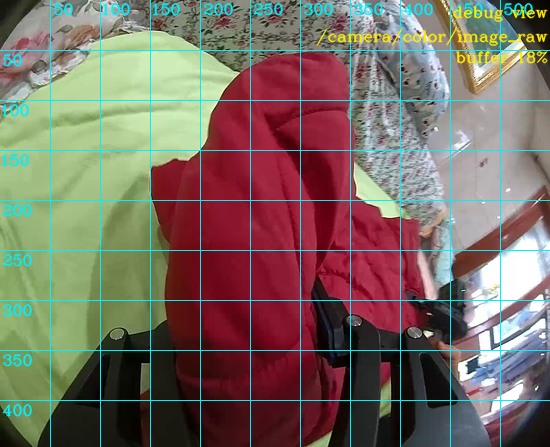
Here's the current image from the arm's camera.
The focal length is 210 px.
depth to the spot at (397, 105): 20 inches.
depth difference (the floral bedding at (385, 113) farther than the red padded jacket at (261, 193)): 18 inches.
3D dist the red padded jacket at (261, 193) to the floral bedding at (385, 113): 27 inches.
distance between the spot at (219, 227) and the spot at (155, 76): 12 inches.
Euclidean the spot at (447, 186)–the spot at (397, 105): 62 inches.
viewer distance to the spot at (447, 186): 57 inches.
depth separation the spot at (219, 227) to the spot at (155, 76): 6 inches.
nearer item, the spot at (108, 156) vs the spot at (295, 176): The spot at (295, 176).
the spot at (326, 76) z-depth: 3 inches.
